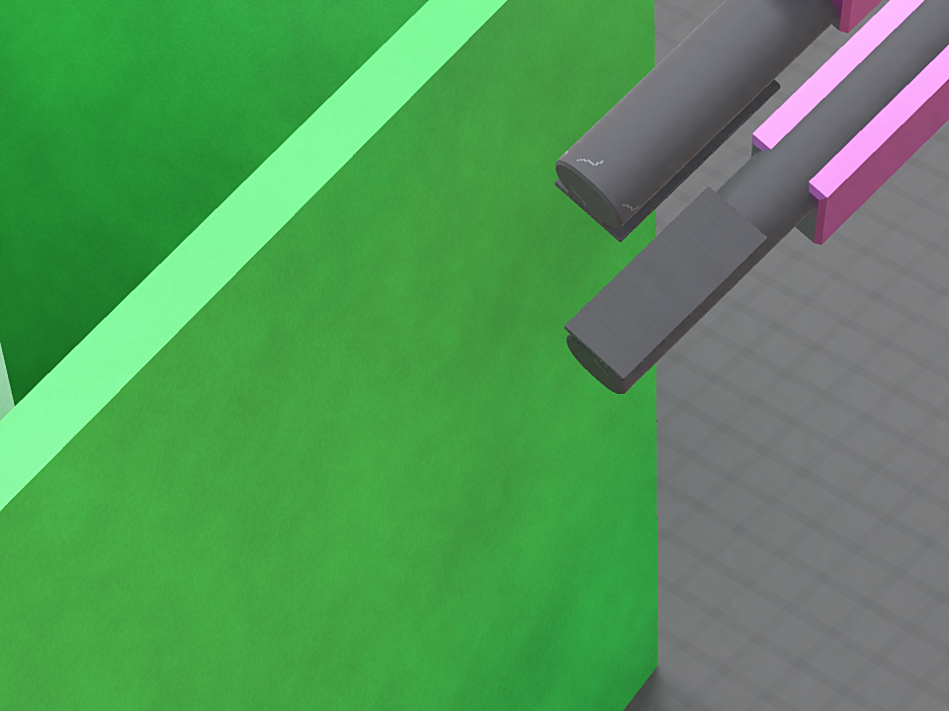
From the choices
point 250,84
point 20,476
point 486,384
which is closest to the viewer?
point 20,476

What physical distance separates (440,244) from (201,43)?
0.125m

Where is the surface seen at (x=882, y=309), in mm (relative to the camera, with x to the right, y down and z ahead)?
(102, -12, 854)

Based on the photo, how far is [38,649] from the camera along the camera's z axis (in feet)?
1.725

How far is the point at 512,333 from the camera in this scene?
0.639 m

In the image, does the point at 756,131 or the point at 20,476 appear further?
the point at 756,131

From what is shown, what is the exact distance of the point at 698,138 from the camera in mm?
519

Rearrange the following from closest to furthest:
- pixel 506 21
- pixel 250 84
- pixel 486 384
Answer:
pixel 506 21, pixel 486 384, pixel 250 84

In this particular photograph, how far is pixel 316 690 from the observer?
61.8 cm

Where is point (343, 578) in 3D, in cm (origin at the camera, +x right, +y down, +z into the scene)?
(-2.3, 4.0, 61.2)

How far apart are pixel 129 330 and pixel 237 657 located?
0.262 ft

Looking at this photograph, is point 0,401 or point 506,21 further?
point 0,401

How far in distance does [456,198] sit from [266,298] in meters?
0.059

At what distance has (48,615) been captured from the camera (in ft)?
1.723

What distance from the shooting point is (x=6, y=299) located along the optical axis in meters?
0.801

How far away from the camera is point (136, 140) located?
73.6cm

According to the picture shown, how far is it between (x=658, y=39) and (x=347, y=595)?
0.356 meters

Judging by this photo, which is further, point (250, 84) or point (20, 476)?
point (250, 84)

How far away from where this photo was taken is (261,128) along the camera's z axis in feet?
2.331

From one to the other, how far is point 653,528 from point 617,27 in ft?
0.475

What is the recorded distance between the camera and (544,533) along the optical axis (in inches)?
26.98

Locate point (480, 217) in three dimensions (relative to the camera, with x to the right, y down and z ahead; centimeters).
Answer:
(0.1, -2.5, 61.0)

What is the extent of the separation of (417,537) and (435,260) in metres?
0.061
